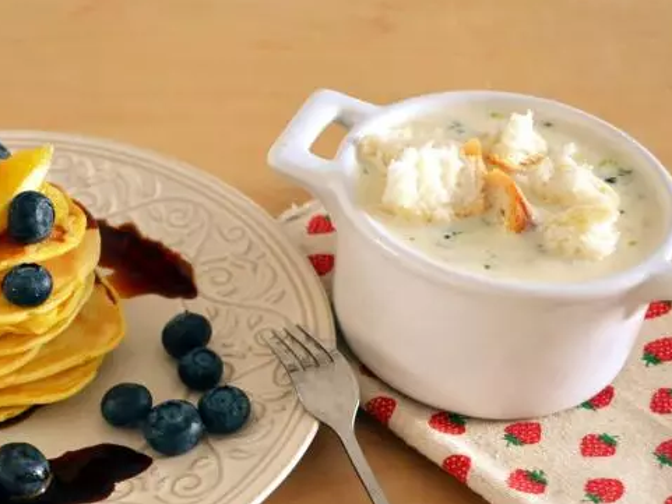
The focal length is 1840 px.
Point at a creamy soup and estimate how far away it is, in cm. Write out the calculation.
Location: (488, 222)
Opposite edges: (362, 169), (661, 228)
Span in the image = √((661 - 362)² + (228 - 169)²) = 305 px
True span ≈ 9.7 cm
Depth = focal length · true span / span in the image = 1840 · 9.7 / 305 = 58.5 cm
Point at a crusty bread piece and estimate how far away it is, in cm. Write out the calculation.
Location: (435, 183)
Opposite edges: (384, 189), (484, 178)
Span in the image = √((484 - 384)² + (189 - 178)²) = 101 px
True span ≈ 3.2 cm
Depth = focal length · true span / span in the image = 1840 · 3.2 / 101 = 58.3 cm
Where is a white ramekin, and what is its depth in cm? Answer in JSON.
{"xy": [478, 312], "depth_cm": 56.5}
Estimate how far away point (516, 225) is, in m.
0.581
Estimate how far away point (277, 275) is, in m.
0.648
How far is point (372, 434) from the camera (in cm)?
60.9
